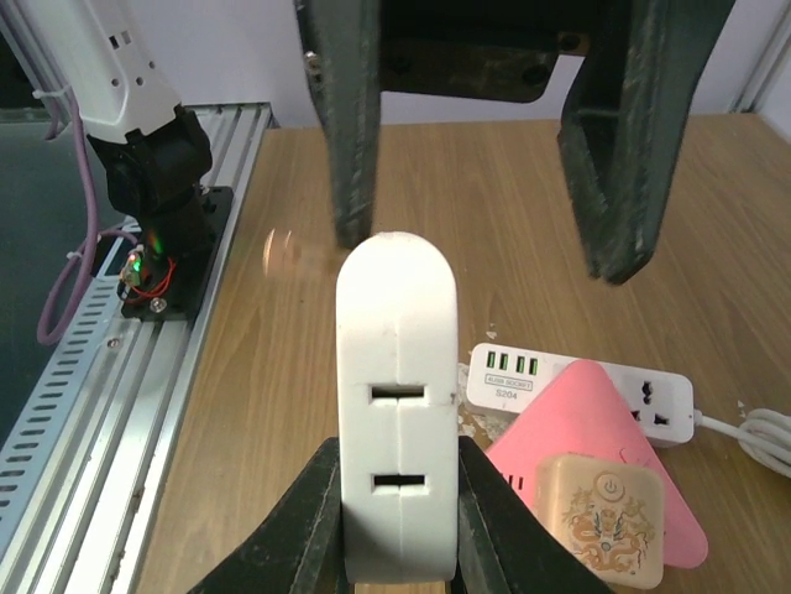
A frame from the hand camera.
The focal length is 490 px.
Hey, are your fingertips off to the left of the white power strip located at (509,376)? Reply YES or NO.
YES
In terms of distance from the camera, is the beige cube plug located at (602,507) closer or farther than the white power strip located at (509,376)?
closer
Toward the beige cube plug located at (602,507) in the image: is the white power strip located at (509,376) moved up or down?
down
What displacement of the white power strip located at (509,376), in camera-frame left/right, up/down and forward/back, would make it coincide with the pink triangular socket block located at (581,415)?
3.6 cm right, 1.8 cm down and 4.4 cm back
